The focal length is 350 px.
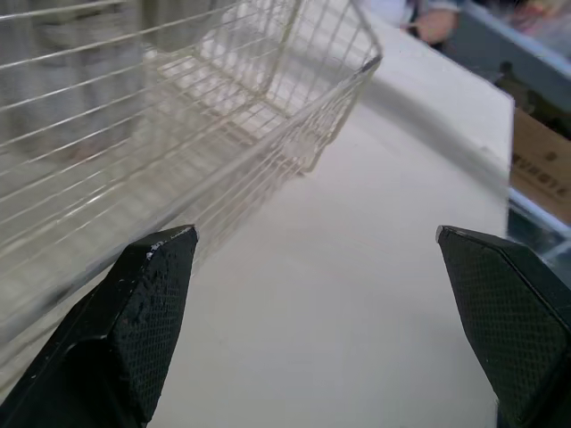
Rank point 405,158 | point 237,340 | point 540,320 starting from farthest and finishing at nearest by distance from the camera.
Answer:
1. point 405,158
2. point 237,340
3. point 540,320

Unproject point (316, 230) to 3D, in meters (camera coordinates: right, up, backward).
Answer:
(0.021, -0.015, -0.262)

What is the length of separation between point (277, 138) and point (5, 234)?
15.6cm

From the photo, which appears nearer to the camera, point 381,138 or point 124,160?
point 124,160

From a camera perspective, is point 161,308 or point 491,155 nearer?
point 161,308

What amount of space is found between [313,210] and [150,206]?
0.390 ft

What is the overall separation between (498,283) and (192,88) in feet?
0.994

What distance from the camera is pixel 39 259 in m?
0.185

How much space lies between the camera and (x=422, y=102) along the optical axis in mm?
474

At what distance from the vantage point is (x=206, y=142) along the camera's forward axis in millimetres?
283

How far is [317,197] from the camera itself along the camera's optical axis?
0.285 meters

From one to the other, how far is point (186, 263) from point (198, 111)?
0.790ft

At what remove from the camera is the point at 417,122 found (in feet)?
1.414

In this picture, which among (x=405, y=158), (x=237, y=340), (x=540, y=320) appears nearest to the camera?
(x=540, y=320)

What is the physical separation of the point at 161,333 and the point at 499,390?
0.071 metres

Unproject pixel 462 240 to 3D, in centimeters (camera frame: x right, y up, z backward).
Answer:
(4.4, -0.7, -8.8)

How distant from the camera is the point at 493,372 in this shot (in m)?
0.074

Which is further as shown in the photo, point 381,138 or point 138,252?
point 381,138

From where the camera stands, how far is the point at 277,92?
1.182 feet

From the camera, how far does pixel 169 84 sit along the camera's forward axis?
310mm

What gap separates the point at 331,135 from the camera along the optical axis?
308 mm

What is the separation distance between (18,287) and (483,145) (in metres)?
0.499

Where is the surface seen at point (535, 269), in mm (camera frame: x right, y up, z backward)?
(48, -12, -68)
